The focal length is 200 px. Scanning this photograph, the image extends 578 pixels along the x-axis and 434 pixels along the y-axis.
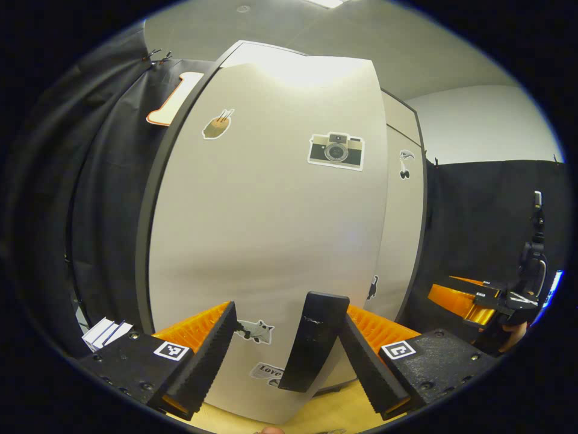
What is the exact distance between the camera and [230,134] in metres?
0.18

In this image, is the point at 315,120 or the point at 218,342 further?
the point at 315,120

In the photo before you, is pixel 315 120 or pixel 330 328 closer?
pixel 330 328

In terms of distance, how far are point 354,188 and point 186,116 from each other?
0.22 m

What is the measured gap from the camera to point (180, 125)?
182 millimetres

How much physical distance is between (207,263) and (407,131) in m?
0.51

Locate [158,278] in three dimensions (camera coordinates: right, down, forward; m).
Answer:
(-0.139, 0.074, 0.161)

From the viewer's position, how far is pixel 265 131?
0.575 ft

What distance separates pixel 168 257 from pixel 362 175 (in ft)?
0.69

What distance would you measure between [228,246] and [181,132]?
0.526 ft

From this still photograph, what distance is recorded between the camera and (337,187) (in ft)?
0.55

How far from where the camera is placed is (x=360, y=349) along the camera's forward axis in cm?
7.8

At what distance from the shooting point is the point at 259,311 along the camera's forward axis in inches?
6.10

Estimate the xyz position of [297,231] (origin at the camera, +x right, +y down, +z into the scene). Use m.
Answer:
(0.007, 0.014, 0.163)

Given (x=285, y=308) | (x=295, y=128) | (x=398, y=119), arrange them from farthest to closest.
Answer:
(x=398, y=119) > (x=295, y=128) > (x=285, y=308)

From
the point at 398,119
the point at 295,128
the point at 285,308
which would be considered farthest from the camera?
the point at 398,119

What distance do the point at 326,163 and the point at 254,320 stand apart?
18.0 centimetres

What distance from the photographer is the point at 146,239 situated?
0.544ft

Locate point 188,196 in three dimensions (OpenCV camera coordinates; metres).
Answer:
(-0.098, -0.023, 0.170)

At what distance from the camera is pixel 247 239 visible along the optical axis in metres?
0.16

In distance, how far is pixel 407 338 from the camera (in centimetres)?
7.3

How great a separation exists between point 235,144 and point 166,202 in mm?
98

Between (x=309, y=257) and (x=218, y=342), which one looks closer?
(x=218, y=342)
